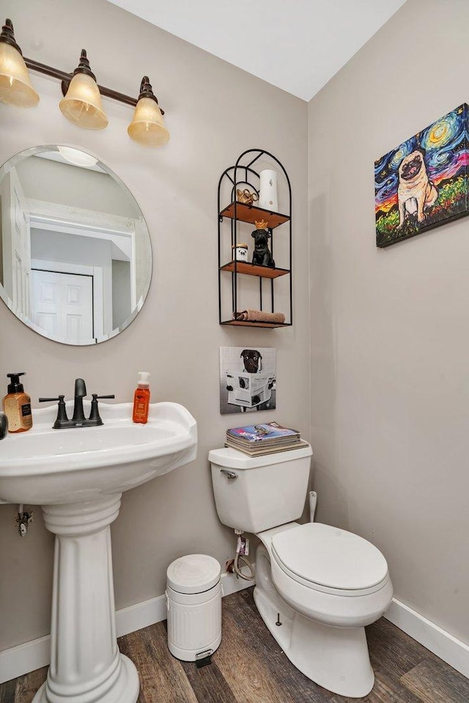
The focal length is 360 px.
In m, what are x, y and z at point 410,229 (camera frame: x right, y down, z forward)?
(0.69, -0.48, 1.40)

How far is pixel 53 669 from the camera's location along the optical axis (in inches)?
43.1

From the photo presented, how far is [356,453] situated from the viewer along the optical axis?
1668 mm

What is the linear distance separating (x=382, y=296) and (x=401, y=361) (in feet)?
0.95

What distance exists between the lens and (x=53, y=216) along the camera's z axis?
132 centimetres

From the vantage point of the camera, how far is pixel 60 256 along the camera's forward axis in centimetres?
133

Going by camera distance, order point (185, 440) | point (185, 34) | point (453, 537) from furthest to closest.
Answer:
1. point (185, 34)
2. point (453, 537)
3. point (185, 440)

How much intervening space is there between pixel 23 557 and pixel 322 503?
1.35m

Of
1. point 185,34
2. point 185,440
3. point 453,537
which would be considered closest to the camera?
point 185,440

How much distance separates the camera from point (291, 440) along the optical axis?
1.60 meters

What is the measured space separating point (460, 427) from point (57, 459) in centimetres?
128

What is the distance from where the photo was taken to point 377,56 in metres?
1.57

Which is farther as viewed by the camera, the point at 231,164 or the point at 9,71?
the point at 231,164

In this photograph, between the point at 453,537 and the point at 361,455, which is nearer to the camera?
the point at 453,537

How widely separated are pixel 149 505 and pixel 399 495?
1.03m

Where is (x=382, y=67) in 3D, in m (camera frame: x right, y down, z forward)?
(0.64, -1.23, 1.55)

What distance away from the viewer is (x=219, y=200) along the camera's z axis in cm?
167

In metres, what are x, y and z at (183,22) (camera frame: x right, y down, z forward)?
(-0.22, -1.39, 1.51)

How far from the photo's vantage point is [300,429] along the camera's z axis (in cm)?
193

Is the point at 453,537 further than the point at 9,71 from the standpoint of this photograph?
Yes

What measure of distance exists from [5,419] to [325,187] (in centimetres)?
176

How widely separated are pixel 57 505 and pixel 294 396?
1.23 m

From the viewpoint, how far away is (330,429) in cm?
182
